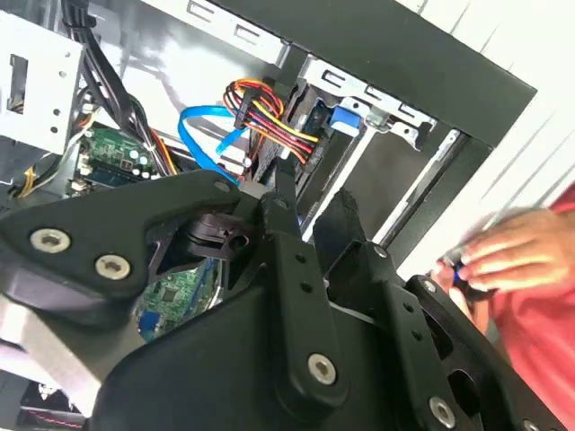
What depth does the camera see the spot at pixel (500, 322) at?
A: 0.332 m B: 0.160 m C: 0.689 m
C
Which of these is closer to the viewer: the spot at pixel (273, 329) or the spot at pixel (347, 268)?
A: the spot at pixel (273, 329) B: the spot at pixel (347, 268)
A
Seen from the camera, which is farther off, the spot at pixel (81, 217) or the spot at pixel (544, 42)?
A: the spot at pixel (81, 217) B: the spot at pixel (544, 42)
B
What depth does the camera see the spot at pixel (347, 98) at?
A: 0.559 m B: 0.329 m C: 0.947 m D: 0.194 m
D
